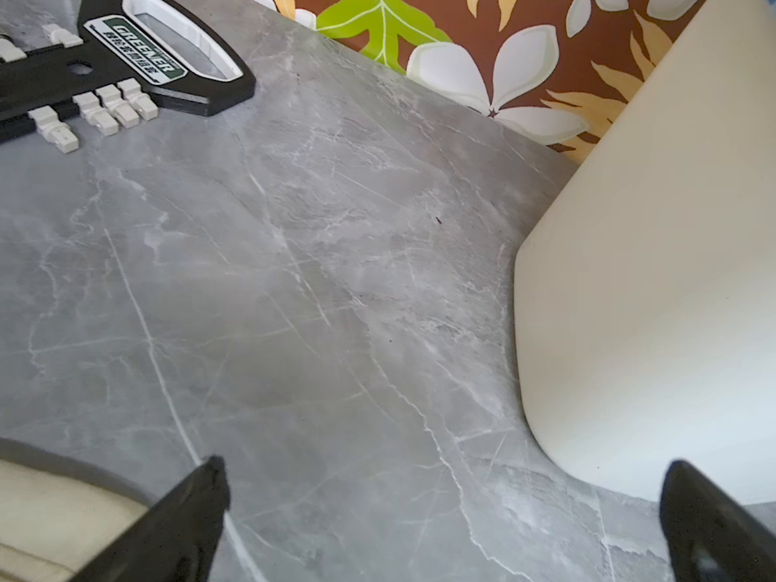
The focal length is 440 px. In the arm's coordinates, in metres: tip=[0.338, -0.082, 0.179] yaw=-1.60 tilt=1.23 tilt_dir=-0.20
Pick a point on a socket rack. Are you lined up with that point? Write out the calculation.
Socket rack: at (19, 77)
Spot straight below the gripper: (290, 579)
Gap right in the image ≈ -0.221 m
Gap up in the image ≈ 0.230 m
Image right, in the arm's axes = (cos(yaw), sin(yaw)) = (cos(-1.60), sin(-1.60)) = (-0.029, -1.000)
Image up, in the arm's axes = (-sin(yaw), cos(yaw)) = (1.000, -0.029)
Move = gap right × image right + gap up × image up = -0.221 × (-0.029, -1.000) + 0.230 × (1.000, -0.029) = (0.236, 0.214) m
Target = tip + move = (0.338, -0.082) + (0.236, 0.214) = (0.574, 0.132) m
Distance to move = √(0.236² + 0.214²) = 0.319 m
Lined up (within 0.02 m)? 0.319 ≥ 0.02, so no
